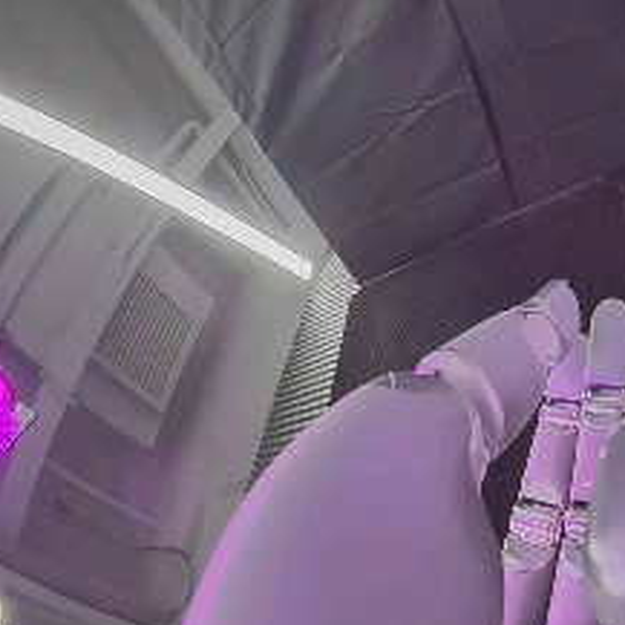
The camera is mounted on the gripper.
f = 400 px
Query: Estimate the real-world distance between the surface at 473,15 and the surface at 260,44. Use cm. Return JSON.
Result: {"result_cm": 61.3}
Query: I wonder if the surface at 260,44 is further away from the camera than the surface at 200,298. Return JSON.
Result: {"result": false}
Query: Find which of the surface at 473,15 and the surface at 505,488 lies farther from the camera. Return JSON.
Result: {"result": "surface at 473,15"}
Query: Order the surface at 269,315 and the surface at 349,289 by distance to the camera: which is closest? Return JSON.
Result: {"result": "surface at 349,289"}
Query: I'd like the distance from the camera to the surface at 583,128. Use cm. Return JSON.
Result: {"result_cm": 97.3}
